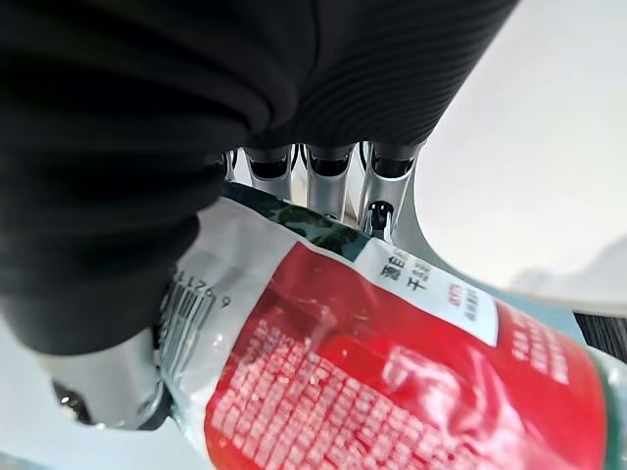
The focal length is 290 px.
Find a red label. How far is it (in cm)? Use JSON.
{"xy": [343, 377], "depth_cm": 6.8}
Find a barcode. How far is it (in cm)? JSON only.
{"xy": [186, 305], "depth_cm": 7.5}
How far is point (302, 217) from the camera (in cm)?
9.4
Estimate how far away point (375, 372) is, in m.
0.068
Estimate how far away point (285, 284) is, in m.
0.079
